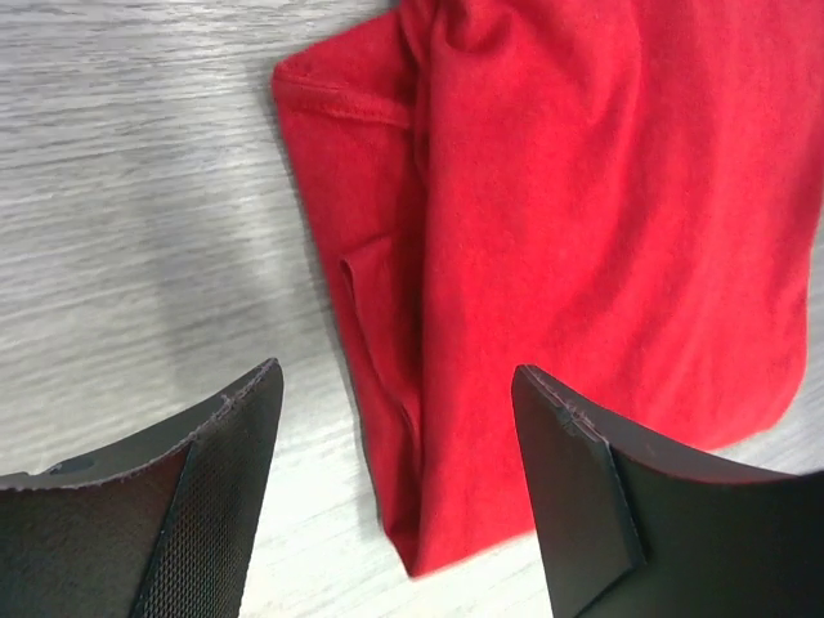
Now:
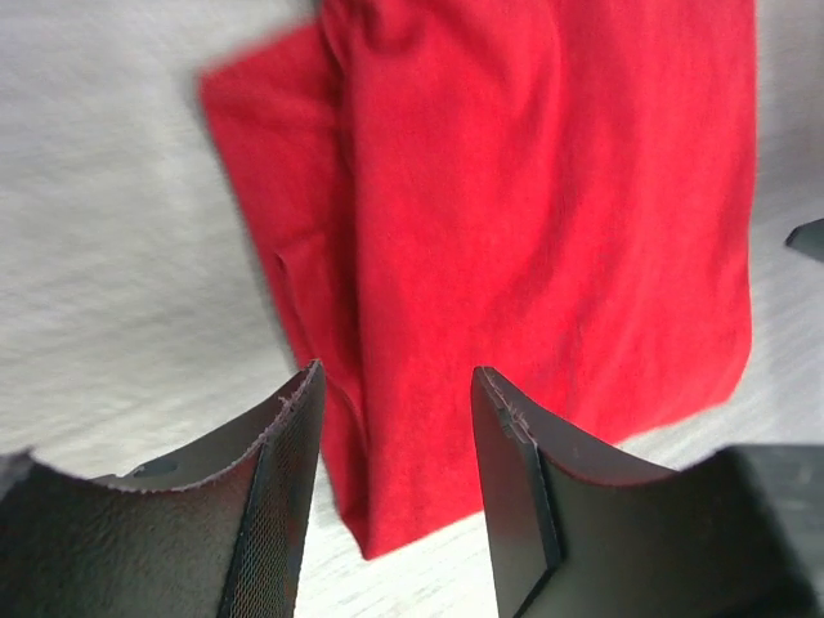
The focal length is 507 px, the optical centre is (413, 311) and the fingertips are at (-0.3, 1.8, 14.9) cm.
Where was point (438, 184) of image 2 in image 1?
[511, 194]
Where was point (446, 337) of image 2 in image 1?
[507, 353]
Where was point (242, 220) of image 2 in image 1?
[306, 221]
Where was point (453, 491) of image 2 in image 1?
[508, 511]
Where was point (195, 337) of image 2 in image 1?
[248, 340]
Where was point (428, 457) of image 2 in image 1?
[484, 476]
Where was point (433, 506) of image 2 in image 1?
[486, 525]
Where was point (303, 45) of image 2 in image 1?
[377, 38]
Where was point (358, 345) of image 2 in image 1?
[419, 357]
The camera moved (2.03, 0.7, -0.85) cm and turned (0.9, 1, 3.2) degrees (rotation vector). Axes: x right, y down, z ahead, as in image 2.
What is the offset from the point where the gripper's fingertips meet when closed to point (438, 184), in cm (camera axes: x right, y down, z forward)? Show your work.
Same point in image 1: (511, 194)
Lens distortion: small
With the camera's turn undone = (511, 194) rotated by (-0.9, -1, -3.2) degrees = (495, 198)
Parallax in x = 495 - 438 = 57 px
Pixels from centre = 495 - 413 = 82 px
Depth = (focal length * move right - pixels from centre * move ahead) / parallax = (507 * 2.03 - 82 * (-0.85)) / 57 = (1029.21 - (-69.7)) / 57 = 1098.91 / 57 = 19.3 cm
Right of the camera = (x - centre x) * depth / focal length = (438 - 413) * 19.3 / 507 = 1.0 cm
Down from the camera = (y - centre y) * depth / focal length = (184 - 311) * 19.3 / 507 = -4.8 cm
From the fingertips = (right, down, depth) - fingertips = (1.0, -4.8, 19.3) - (-0.3, 1.8, 14.9) = (1.3, -6.6, 4.4) cm
Would closing now pinch that exact spot? no
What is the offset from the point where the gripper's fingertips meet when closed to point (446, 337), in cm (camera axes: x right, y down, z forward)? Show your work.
Same point in image 1: (507, 353)
Lens distortion: small
With the camera's turn undone = (507, 353) rotated by (-0.9, -1, -3.2) degrees = (500, 356)
Parallax in x = 500 - 446 = 54 px
Pixels from centre = 500 - 413 = 87 px
Depth = (focal length * move right - pixels from centre * move ahead) / parallax = (507 * 2.03 - 87 * (-0.85)) / 54 = (1029.21 - (-73.95)) / 54 = 1103.16 / 54 = 20.4 cm
Right of the camera = (x - centre x) * depth / focal length = (446 - 413) * 20.4 / 507 = 1.3 cm
Down from the camera = (y - centre y) * depth / focal length = (337 - 311) * 20.4 / 507 = 1.0 cm
From the fingertips = (right, down, depth) - fingertips = (1.3, 1.0, 20.4) - (-0.3, 1.8, 14.9) = (1.6, -0.8, 5.5) cm
Would closing now pinch that exact spot? no
